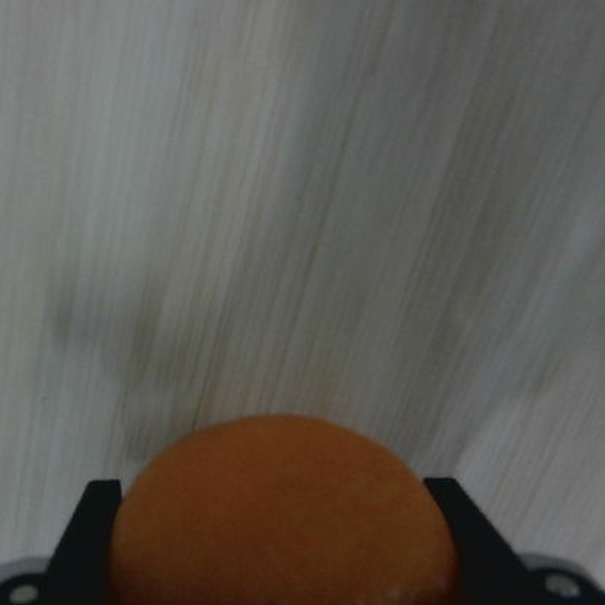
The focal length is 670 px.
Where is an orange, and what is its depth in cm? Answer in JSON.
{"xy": [263, 514], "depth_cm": 12.0}
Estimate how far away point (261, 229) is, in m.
0.143
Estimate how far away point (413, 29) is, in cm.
13.0
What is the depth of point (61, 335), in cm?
15.0
